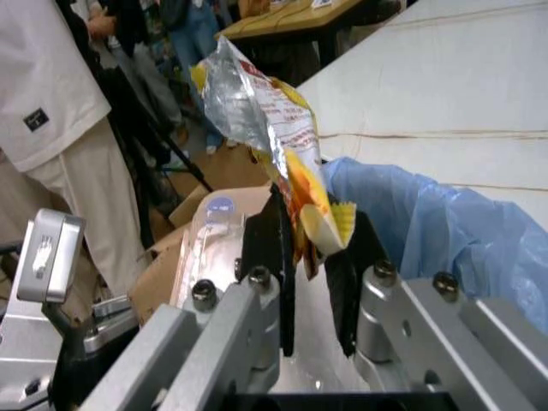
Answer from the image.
Along the camera's viewing axis, the point at x=180, y=120 is 305cm out.
The estimated distance from the point at x=180, y=120 to the point at x=180, y=34 is 114cm.
The distance from the point at x=123, y=161 to the point at x=416, y=61 is 81cm.
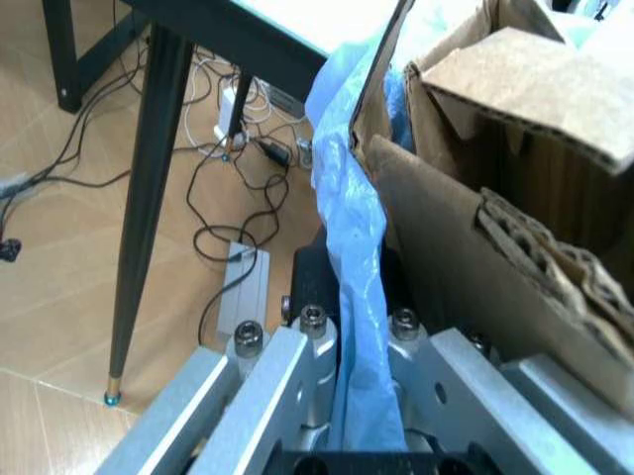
Along the camera's viewing axis, the point at x=297, y=219 is 126cm out.
The estimated distance from the point at x=91, y=47 to the point at x=272, y=311 is 110cm.
The distance from the point at x=297, y=219 to the point at x=68, y=101 is 83cm.
